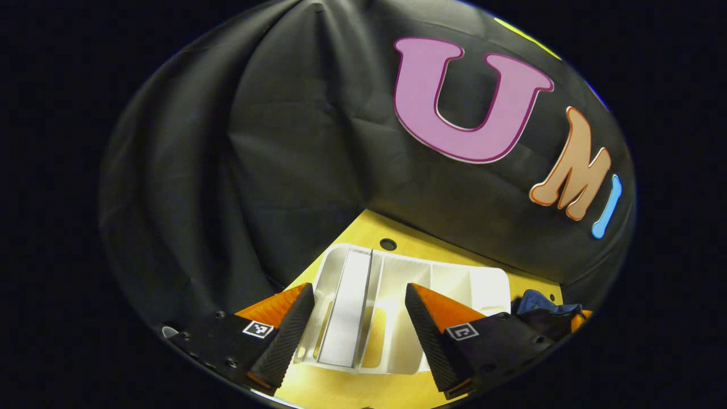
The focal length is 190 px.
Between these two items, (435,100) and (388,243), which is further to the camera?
(388,243)

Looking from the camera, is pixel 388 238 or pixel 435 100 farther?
pixel 388 238

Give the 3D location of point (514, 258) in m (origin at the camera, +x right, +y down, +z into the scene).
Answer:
(0.515, 0.199, 0.433)

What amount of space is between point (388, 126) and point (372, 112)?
0.06 metres

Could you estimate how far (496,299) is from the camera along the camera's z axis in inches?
8.80

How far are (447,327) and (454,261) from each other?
1.862 ft

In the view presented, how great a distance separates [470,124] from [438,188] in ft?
0.69

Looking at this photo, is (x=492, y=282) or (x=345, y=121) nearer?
(x=492, y=282)

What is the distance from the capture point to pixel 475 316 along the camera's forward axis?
7.3 centimetres

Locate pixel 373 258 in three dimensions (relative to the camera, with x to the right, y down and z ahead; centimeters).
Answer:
(1.6, 8.7, 26.1)

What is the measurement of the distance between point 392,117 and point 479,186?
0.931 ft

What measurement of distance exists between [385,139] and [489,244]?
0.48 m

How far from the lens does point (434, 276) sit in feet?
0.91

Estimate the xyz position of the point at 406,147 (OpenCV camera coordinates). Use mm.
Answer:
(106, -164, 413)

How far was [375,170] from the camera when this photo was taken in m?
0.50

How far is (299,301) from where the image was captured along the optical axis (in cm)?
10.4

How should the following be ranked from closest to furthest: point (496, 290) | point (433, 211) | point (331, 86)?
point (496, 290) → point (331, 86) → point (433, 211)

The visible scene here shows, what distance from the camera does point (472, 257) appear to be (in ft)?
1.86

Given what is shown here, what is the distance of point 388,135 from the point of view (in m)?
0.41

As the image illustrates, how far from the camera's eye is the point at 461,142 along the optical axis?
1.074 feet

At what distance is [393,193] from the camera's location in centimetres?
53.9

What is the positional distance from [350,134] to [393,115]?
0.423ft

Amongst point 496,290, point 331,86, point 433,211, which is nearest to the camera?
point 496,290
